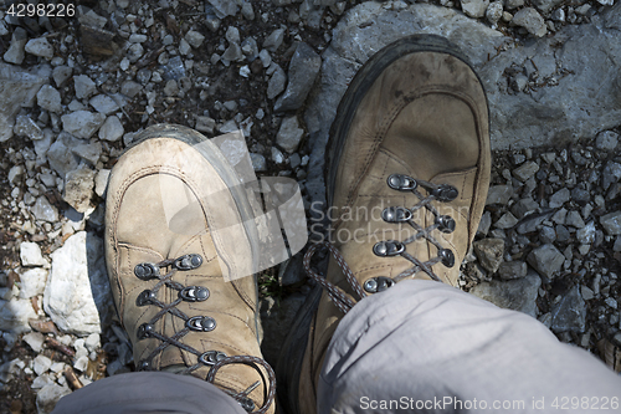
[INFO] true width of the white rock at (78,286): 4.3 centimeters
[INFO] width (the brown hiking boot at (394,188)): 10.4 centimeters
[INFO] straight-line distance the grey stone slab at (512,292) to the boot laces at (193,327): 22.3 centimeters
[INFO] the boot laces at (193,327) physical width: 6.5 centimeters
